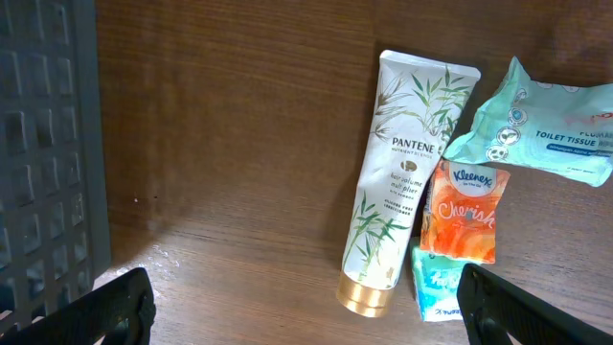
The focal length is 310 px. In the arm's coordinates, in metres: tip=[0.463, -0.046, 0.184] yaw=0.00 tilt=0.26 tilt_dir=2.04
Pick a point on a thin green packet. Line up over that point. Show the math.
Thin green packet: at (541, 128)
Where the gripper would land: (331, 164)
Offset right in the image ~ 0.144 m
Offset up in the image ~ 0.039 m
Image right, in the arm's axes = (cos(yaw), sin(yaw)) = (cos(0.00), sin(0.00)) = (1.000, 0.000)
Image up, in the arm's axes = (-sin(yaw), cos(yaw)) = (0.000, 1.000)
Move = offset right * image right + offset up * image up = 0.144 * (1.000, 0.000) + 0.039 * (0.000, 1.000) = (0.144, 0.039) m
Target = tip + move = (0.463, -0.046) + (0.144, 0.039) = (0.607, -0.007) m
Distance to move = sqrt(0.144**2 + 0.039**2) = 0.149 m
Lined up to begin with (within 0.02 m)? 0.149 >= 0.02, so no
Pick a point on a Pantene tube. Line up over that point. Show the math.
Pantene tube: at (424, 87)
Where the gripper would land: (331, 164)
Offset right in the image ~ 0.069 m
Offset up in the image ~ 0.066 m
Image right, in the arm's axes = (cos(yaw), sin(yaw)) = (cos(0.00), sin(0.00)) = (1.000, 0.000)
Image up, in the arm's axes = (-sin(yaw), cos(yaw)) = (0.000, 1.000)
Move = offset right * image right + offset up * image up = 0.069 * (1.000, 0.000) + 0.066 * (0.000, 1.000) = (0.069, 0.066) m
Target = tip + move = (0.463, -0.046) + (0.069, 0.066) = (0.532, 0.020) m
Distance to move = sqrt(0.069**2 + 0.066**2) = 0.095 m
Lined up to begin with (within 0.02 m)? 0.095 >= 0.02, so no
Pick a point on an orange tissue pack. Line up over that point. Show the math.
Orange tissue pack: at (466, 186)
Where the gripper would land: (331, 164)
Offset right in the image ~ 0.105 m
Offset up in the image ~ -0.007 m
Image right, in the arm's axes = (cos(yaw), sin(yaw)) = (cos(0.00), sin(0.00)) = (1.000, 0.000)
Image up, in the arm's axes = (-sin(yaw), cos(yaw)) = (0.000, 1.000)
Move = offset right * image right + offset up * image up = 0.105 * (1.000, 0.000) + (-0.007) * (0.000, 1.000) = (0.105, -0.007) m
Target = tip + move = (0.463, -0.046) + (0.105, -0.007) = (0.568, -0.053) m
Distance to move = sqrt(0.105**2 + (-0.007)**2) = 0.105 m
Lined up to begin with (within 0.02 m)? 0.105 >= 0.02, so no
